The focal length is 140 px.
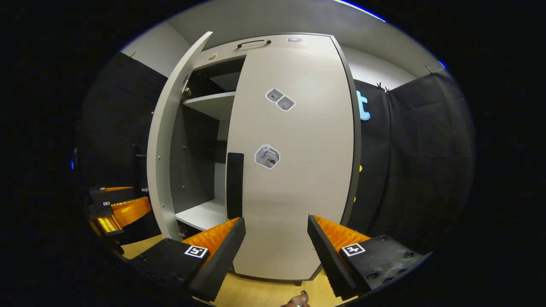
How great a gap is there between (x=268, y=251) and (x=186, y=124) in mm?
501

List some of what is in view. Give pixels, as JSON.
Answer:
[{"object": "tall cabinet", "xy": [294, 40]}, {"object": "wooden tabletop", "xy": [264, 292]}]

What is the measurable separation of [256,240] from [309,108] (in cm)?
32.0

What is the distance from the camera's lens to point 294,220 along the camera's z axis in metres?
0.230

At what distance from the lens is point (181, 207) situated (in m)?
0.370

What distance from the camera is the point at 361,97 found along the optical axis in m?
0.822

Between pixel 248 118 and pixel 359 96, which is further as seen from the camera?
pixel 359 96

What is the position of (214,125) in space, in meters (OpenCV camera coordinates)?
(-0.272, -0.160, 0.562)

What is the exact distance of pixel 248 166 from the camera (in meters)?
0.238

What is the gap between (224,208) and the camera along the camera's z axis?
497mm

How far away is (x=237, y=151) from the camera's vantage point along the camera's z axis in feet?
0.785

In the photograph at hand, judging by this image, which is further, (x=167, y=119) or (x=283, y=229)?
(x=167, y=119)

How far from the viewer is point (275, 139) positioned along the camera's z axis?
0.762 feet

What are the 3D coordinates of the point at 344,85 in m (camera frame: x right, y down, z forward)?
(0.145, -0.167, 0.217)

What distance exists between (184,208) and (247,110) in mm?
449

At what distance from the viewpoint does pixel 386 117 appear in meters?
0.777

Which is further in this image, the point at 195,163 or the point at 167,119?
the point at 195,163

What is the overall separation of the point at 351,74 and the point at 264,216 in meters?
0.392
